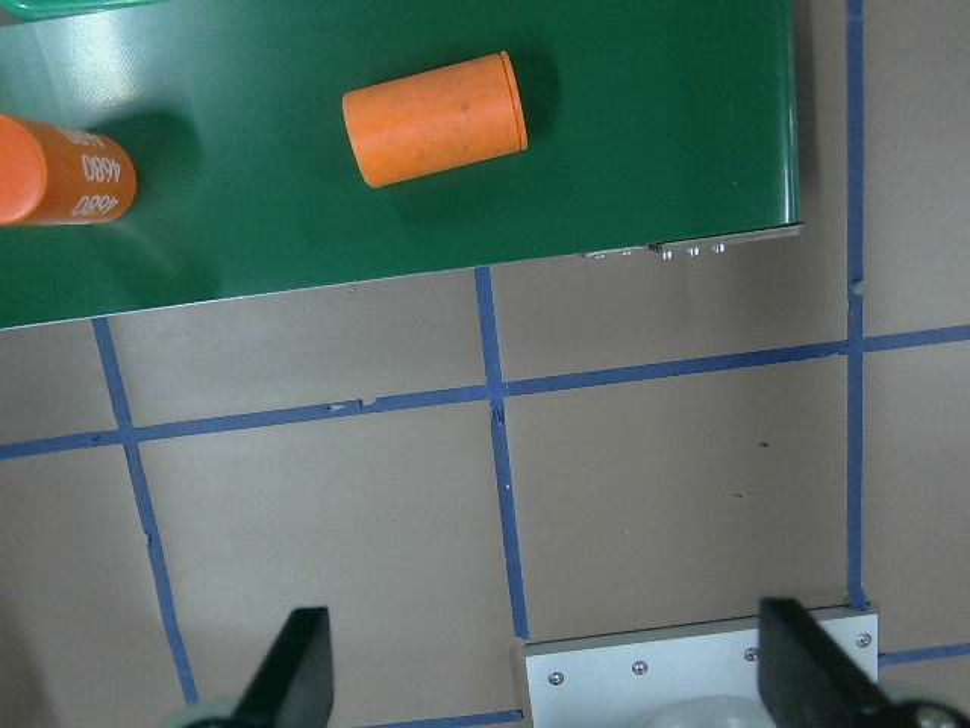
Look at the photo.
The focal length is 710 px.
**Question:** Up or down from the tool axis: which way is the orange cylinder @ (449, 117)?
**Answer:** Up.

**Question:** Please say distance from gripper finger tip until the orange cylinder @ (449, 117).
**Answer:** 24.3 centimeters.

